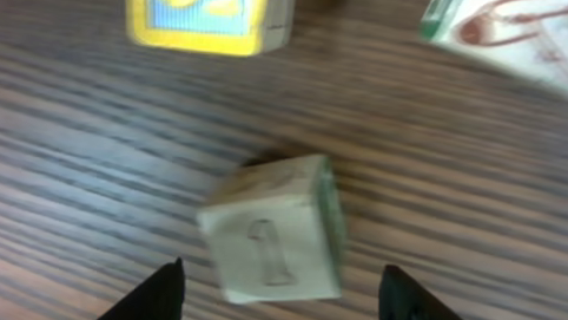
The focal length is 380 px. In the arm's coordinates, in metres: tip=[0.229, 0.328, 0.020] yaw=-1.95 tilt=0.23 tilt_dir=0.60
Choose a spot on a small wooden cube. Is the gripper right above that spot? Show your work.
Small wooden cube: pixel (270, 219)
Spot straight below the gripper: (283, 272)
Error right in the picture ≈ -0.004 m
Error up in the picture ≈ 0.015 m
Picture right, in the arm's axes = (cos(yaw), sin(yaw)) = (cos(-1.95), sin(-1.95)) = (-0.370, -0.929)
Picture up, in the arm's axes = (-sin(yaw), cos(yaw)) = (0.929, -0.370)
Move = error right × picture right + error up × picture up = -0.004 × (-0.370, -0.929) + 0.015 × (0.929, -0.370) = (0.015, -0.002) m
New position = tip + move = (0.229, 0.328) + (0.015, -0.002) = (0.244, 0.326) m
Distance to move = √(0.015² + (-0.002)²) = 0.015 m
Lined up (within 0.02 m)? 0.015 < 0.02, so yes
